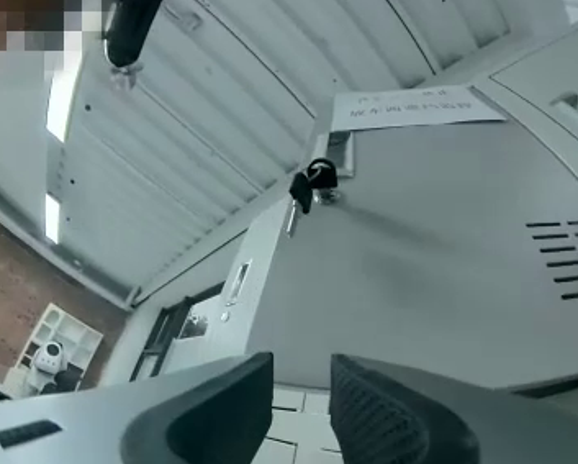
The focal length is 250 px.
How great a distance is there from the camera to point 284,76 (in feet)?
4.404

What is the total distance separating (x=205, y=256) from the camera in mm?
2442

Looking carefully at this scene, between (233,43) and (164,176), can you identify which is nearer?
(233,43)

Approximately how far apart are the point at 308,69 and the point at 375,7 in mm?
504

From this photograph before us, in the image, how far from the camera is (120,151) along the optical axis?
192.4 cm

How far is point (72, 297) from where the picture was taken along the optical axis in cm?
335.1

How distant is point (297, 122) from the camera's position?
60.96 inches

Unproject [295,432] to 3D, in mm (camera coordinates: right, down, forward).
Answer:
(4, 189, 197)

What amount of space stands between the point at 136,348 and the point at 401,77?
438.3 centimetres

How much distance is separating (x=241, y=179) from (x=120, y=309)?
12.246ft

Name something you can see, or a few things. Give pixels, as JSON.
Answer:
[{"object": "ceiling lamp", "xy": [64, 105]}]

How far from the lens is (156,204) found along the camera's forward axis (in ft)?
7.729

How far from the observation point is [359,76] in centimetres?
126.1

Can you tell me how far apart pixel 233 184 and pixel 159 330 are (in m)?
2.845

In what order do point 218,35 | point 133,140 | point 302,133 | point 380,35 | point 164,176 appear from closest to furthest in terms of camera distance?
point 380,35
point 218,35
point 302,133
point 133,140
point 164,176

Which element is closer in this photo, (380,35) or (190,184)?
(380,35)

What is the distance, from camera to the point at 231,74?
4.505 feet

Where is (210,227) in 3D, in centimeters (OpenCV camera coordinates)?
(-80.8, -5.0, 249.2)
